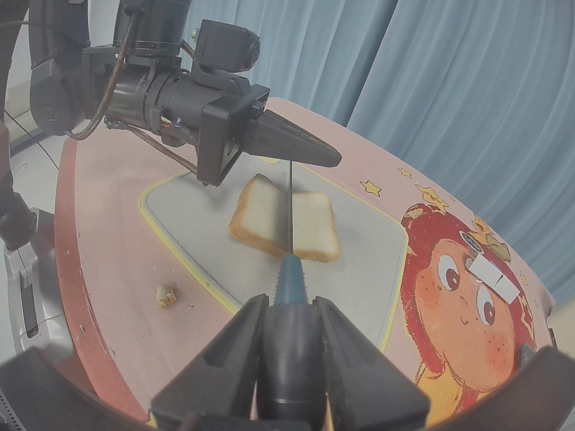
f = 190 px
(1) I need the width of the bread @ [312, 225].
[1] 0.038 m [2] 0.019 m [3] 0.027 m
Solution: [1] 0.038 m
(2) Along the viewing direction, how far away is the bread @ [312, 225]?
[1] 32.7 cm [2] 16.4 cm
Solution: [2] 16.4 cm
